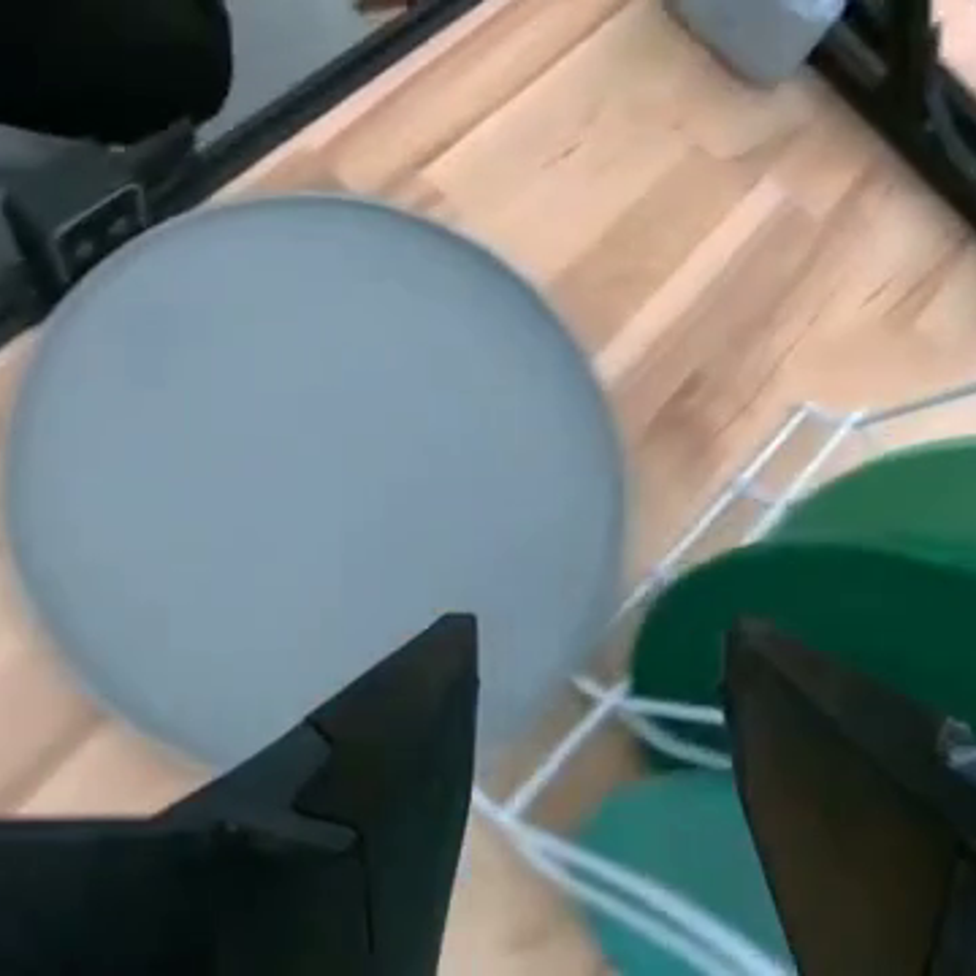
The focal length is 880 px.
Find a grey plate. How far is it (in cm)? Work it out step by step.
Location: (318, 459)
Endpoints: (8, 500), (619, 454)
Size in pixels = sqrt((619 - 8)^2 + (500 - 454)^2) = 613 px
Actual size: about 27.3 cm
Distance from the camera = focal length * actual size / size in pixels = 880 * 27.3 / 613 = 39.2 cm
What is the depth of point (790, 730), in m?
0.086
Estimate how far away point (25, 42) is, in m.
0.669
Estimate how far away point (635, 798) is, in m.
0.390
